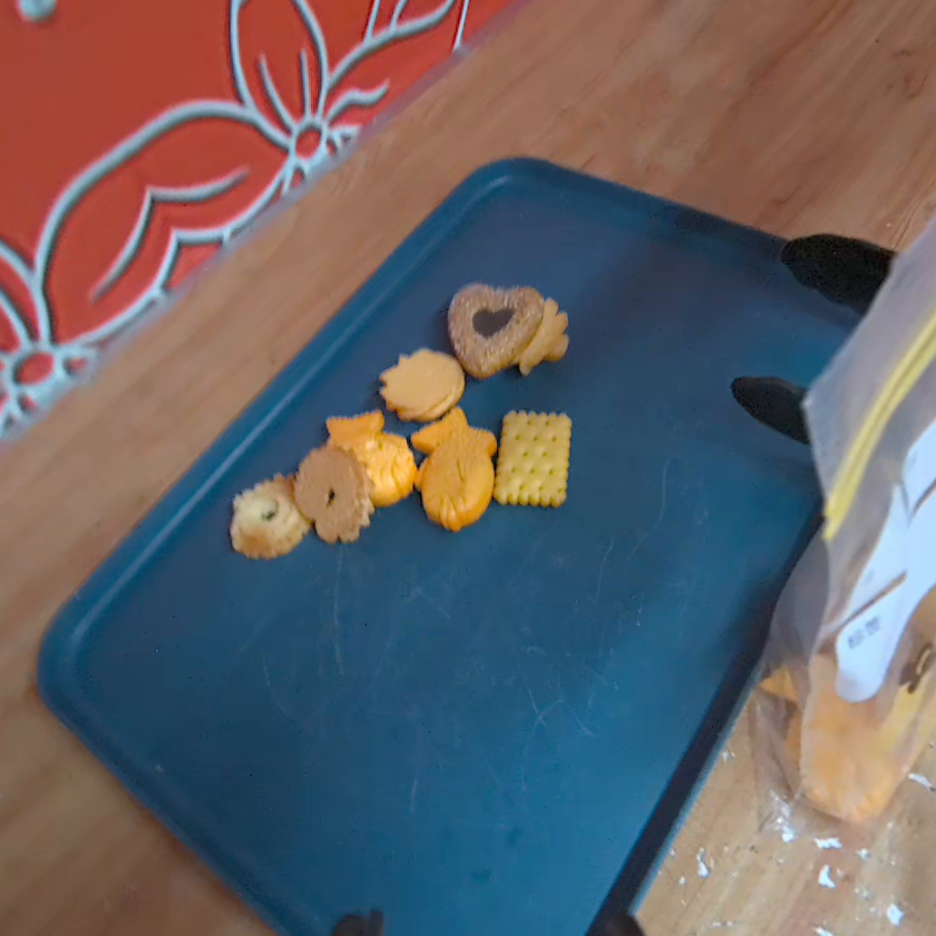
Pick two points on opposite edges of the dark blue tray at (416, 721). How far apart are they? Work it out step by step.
Real size ~ 27.7 cm
Edge pixels: (289, 364), (712, 758)
Size in the image = sqrt((712 - 289)**2 + (758 - 364)**2) = 578 px
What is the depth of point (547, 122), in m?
0.46
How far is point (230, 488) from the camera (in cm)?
34.5
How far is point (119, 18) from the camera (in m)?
0.37
